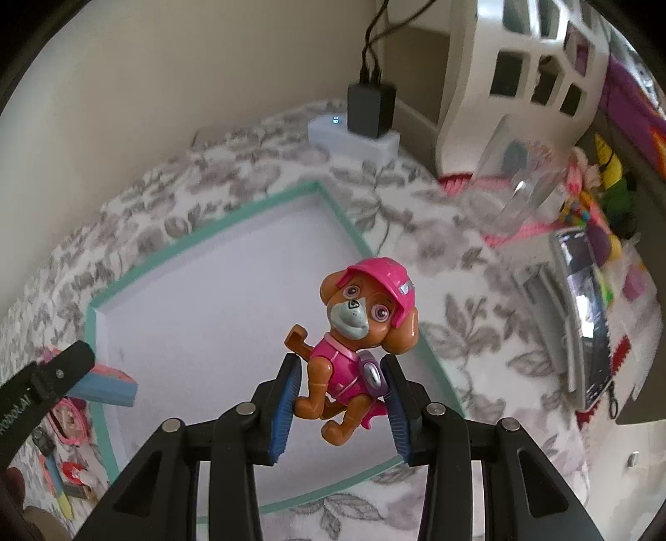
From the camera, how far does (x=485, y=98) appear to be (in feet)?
0.611

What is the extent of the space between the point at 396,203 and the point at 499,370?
18.8 cm

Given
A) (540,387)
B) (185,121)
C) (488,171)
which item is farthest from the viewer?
(185,121)

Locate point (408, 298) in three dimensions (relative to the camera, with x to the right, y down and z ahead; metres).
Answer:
(0.029, 0.002, 0.101)

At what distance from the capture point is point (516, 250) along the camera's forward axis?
232 mm

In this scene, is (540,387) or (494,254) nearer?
(540,387)

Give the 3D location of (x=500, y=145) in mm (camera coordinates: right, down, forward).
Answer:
(164, -149, 187)

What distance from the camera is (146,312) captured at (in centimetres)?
20.9

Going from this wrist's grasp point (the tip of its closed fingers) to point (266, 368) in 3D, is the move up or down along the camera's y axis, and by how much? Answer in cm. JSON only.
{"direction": "down", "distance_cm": 2.0}

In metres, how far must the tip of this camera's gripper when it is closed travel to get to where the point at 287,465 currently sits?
0.097

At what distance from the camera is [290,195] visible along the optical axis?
0.228m

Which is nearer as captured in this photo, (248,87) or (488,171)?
(488,171)

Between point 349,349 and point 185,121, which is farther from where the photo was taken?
point 185,121

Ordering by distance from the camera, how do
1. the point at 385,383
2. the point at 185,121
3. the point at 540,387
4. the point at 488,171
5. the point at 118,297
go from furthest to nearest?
the point at 185,121 → the point at 488,171 → the point at 118,297 → the point at 540,387 → the point at 385,383

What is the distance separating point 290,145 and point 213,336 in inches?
10.63

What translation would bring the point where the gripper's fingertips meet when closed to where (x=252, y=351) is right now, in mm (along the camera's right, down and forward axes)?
(-67, 9, 60)

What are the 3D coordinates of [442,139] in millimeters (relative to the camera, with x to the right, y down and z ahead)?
(124, -183, 246)

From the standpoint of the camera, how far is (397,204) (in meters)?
0.249

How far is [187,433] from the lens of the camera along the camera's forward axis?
6.5 cm

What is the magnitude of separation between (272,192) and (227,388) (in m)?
0.209

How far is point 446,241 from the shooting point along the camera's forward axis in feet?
0.742

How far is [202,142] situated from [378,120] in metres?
0.313

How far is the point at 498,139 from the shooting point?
184 millimetres

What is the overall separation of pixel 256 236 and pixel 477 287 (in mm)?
212

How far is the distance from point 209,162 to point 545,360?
1.566ft

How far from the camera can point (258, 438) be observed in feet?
0.217

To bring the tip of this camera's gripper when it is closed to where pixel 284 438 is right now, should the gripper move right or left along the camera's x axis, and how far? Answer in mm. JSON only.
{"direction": "left", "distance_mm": 20}
